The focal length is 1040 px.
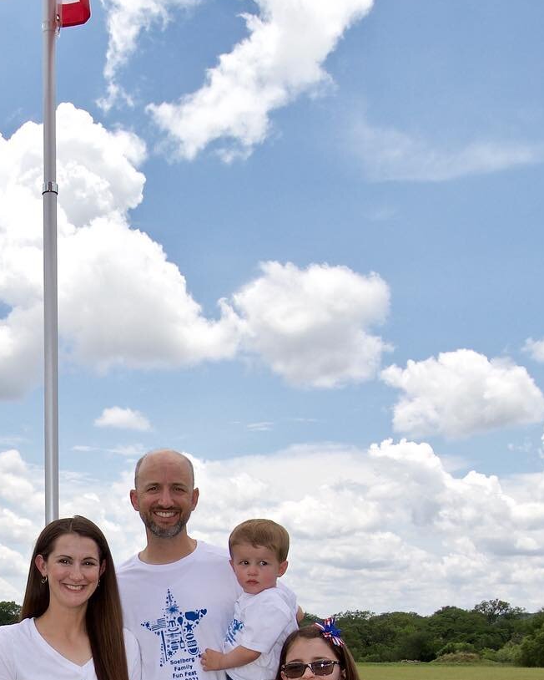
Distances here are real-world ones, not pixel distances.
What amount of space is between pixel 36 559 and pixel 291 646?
3.26ft

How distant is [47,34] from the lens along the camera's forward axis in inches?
262

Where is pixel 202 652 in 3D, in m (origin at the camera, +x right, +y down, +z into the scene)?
(-0.26, 1.16, 3.76)

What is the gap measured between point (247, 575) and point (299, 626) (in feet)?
0.89

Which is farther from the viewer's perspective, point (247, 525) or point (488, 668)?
point (488, 668)

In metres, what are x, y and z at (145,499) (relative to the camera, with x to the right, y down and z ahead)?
(-0.47, 0.60, 3.83)

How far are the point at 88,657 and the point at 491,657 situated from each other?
58978 mm

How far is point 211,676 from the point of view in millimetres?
3793

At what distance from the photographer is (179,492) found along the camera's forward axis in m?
3.85

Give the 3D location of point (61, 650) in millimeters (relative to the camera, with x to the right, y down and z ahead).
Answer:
(-753, 1112, 3571)

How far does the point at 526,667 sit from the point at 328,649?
48.7 meters

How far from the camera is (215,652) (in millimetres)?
3702

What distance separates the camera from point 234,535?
388cm

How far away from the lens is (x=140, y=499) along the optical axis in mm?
3855

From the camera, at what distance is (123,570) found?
394 centimetres

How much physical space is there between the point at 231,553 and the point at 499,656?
61.0 m

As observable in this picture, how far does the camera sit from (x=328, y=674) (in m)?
3.60

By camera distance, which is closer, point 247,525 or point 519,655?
point 247,525

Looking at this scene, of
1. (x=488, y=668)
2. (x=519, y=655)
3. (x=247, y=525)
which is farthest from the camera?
(x=519, y=655)

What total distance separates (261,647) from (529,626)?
2681 inches

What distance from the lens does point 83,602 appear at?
141 inches

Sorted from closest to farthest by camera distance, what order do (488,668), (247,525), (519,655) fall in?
(247,525) < (488,668) < (519,655)
